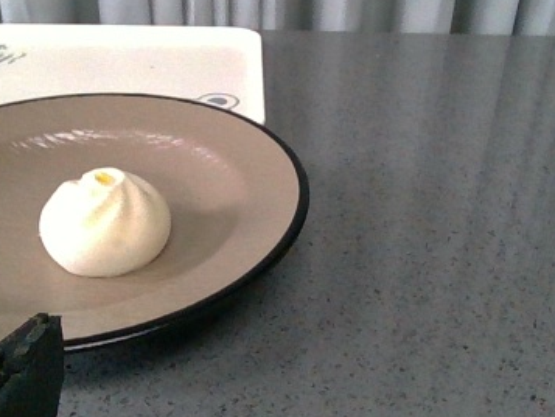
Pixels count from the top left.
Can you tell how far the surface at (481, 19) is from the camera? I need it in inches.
28.7 in.
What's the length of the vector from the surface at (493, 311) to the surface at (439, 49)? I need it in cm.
44.1 cm.
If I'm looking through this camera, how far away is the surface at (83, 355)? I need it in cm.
26.3 cm.
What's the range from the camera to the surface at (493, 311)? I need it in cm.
30.0 cm.
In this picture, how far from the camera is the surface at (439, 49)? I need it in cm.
67.4 cm.
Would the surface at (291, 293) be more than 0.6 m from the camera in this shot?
No.
